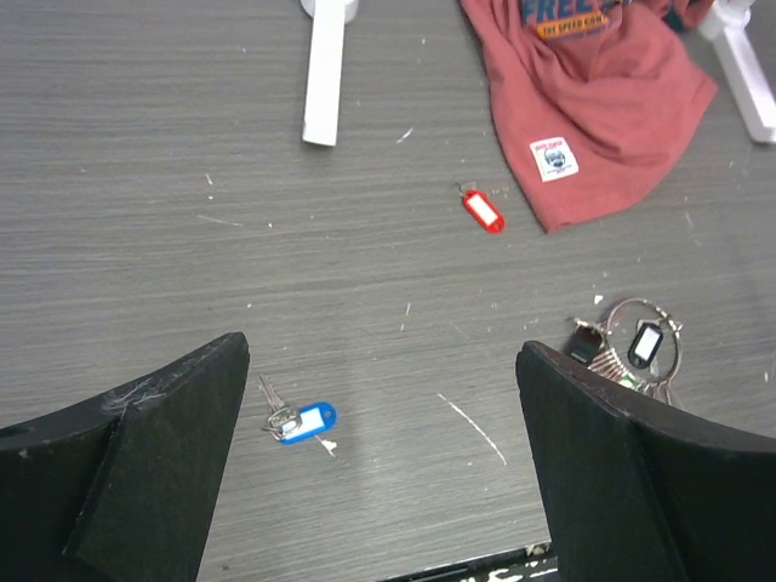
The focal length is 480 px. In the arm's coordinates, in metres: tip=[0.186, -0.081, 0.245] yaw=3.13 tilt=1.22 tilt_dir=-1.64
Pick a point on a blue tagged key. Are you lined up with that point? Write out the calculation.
Blue tagged key: at (317, 417)
Going straight down, the gripper lands at: (330, 413)
Offset right in the picture ≈ -0.010 m
Offset up in the picture ≈ -0.004 m
Picture right, in the arm's axes = (cos(yaw), sin(yaw)) = (cos(3.13), sin(3.13)) = (-1.000, 0.012)
Picture up, in the arm's axes = (-sin(yaw), cos(yaw)) = (-0.012, -1.000)
Move = offset right * picture right + offset up * picture up = -0.010 * (-1.000, 0.012) + (-0.004) * (-0.012, -1.000) = (0.010, 0.004) m
Target = tip + move = (0.186, -0.081) + (0.010, 0.004) = (0.196, -0.077) m
Distance to move = sqrt(0.010^2 + 0.004^2) = 0.011 m
Lined up (within 0.02 m)? 0.011 < 0.02, so yes
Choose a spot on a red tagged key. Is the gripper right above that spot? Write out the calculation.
Red tagged key: at (478, 203)
Going straight down, the gripper lands at: (330, 413)
Offset right in the picture ≈ 0.128 m
Offset up in the picture ≈ 0.194 m
Picture right, in the arm's axes = (cos(yaw), sin(yaw)) = (cos(3.13), sin(3.13)) = (-1.000, 0.012)
Picture up, in the arm's axes = (-sin(yaw), cos(yaw)) = (-0.012, -1.000)
Move = offset right * picture right + offset up * picture up = 0.128 * (-1.000, 0.012) + 0.194 * (-0.012, -1.000) = (-0.130, -0.192) m
Target = tip + move = (0.186, -0.081) + (-0.130, -0.192) = (0.056, -0.273) m
Distance to move = sqrt((-0.130)^2 + (-0.192)^2) = 0.232 m
Lined up (within 0.02 m)? 0.232 >= 0.02, so no
